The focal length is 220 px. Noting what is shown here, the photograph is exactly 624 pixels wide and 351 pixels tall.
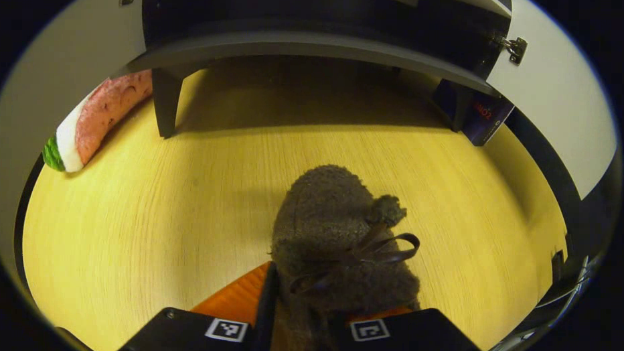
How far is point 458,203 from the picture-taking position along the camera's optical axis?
0.214m

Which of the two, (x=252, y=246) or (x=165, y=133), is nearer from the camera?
(x=252, y=246)

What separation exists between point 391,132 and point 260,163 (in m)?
0.179

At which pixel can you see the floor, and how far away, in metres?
[153, 215], 0.150 metres

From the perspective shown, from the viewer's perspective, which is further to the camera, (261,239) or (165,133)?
(165,133)

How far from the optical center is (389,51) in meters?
0.176

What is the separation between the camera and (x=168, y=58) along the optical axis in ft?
0.397

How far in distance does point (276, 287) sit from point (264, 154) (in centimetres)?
14.5

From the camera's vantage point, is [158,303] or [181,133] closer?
[158,303]

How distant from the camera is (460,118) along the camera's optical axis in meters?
0.290

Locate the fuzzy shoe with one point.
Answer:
(334,235)

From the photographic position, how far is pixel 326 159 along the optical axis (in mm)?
221

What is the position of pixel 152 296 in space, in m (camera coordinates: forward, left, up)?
(0.107, 0.124, -0.108)

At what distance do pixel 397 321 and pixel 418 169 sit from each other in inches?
8.30

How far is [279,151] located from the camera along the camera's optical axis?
21.8 cm

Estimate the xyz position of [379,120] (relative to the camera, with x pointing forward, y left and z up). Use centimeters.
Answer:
(28.3, -9.6, 8.8)

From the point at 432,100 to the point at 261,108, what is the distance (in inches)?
13.52

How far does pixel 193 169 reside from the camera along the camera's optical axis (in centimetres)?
18.7

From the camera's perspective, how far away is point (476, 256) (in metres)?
0.173
